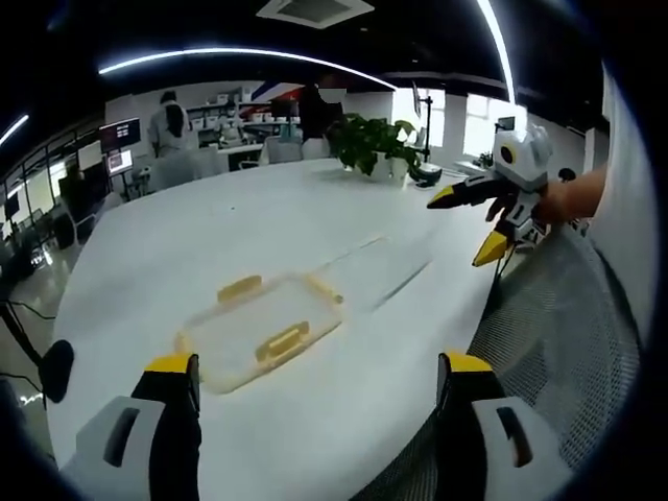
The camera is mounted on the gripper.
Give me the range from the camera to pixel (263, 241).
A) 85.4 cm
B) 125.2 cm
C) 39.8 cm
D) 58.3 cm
C

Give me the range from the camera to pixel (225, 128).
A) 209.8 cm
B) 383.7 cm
B

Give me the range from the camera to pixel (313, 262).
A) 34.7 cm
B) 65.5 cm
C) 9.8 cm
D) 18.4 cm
A

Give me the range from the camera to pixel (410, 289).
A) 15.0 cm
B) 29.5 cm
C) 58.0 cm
B

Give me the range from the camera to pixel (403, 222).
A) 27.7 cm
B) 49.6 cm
B

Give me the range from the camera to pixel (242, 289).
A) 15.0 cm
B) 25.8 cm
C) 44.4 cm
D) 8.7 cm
B

